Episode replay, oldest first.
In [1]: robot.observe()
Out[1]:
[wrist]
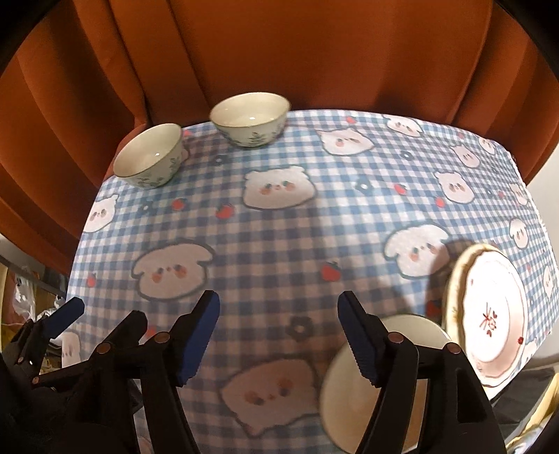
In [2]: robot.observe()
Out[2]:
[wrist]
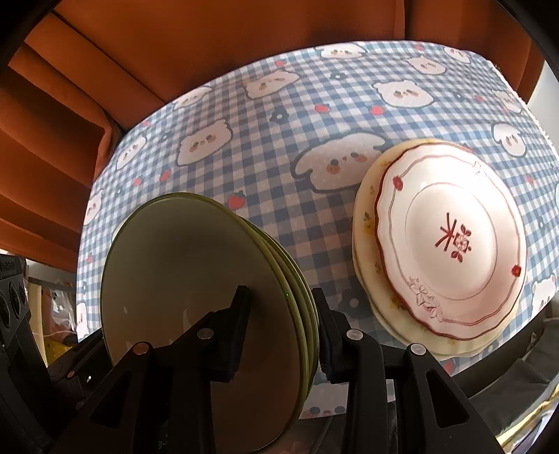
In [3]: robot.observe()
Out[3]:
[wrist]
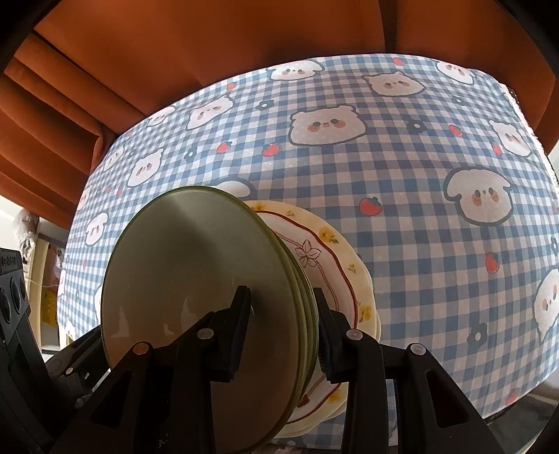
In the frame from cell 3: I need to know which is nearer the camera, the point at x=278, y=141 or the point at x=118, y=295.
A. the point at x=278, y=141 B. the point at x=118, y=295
B
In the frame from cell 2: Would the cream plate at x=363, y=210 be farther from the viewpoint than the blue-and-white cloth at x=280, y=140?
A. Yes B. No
B
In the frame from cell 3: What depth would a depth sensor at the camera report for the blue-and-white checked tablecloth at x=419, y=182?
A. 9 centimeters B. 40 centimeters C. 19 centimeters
C
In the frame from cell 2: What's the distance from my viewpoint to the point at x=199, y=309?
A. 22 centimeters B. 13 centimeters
B
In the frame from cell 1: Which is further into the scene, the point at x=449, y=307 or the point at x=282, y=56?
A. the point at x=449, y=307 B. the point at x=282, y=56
B
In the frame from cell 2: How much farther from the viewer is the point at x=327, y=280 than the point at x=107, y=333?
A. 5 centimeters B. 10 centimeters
B
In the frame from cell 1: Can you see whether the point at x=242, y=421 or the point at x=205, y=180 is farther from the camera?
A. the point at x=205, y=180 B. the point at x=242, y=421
A
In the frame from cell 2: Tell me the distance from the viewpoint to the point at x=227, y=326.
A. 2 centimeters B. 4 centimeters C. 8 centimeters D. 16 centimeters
C
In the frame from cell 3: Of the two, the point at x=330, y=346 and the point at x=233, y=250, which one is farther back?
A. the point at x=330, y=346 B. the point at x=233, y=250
B
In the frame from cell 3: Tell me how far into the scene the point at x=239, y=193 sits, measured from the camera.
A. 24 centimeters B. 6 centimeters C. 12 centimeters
A
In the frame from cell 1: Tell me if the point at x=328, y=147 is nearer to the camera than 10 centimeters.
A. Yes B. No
B
